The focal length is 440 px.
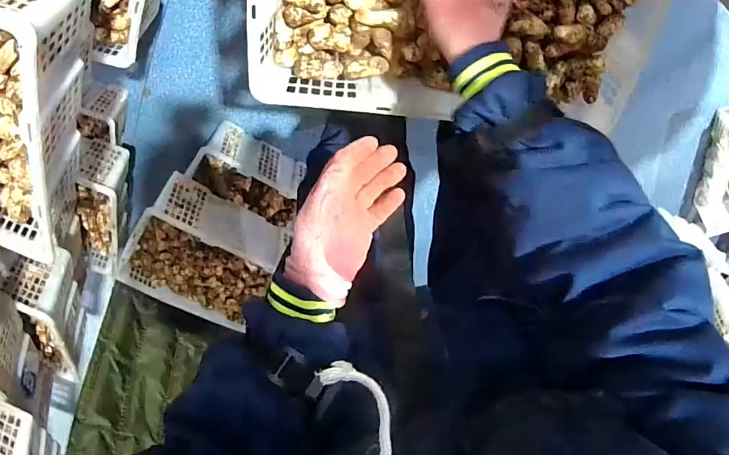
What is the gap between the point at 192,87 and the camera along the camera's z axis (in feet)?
3.27

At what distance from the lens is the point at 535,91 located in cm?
32.8

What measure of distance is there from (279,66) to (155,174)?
0.82 m

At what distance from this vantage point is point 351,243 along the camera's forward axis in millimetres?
413

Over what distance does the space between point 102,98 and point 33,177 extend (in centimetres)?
66.7

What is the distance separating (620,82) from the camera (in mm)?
479

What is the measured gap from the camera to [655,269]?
27.5cm

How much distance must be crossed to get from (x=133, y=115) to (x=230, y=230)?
1.430 feet

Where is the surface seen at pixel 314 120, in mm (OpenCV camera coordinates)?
(-133, -278, 1139)

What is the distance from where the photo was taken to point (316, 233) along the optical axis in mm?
374

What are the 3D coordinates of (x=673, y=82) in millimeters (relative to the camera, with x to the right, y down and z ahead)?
(860, -381, 962)

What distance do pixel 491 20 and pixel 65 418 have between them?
1414 millimetres

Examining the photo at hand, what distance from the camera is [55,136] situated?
1.317 feet

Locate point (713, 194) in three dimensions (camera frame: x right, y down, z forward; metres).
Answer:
(1.204, -0.077, 1.180)

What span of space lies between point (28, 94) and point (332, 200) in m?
0.29

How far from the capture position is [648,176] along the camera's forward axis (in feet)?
4.02

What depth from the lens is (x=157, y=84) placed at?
0.98 meters

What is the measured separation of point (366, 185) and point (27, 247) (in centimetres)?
44.9
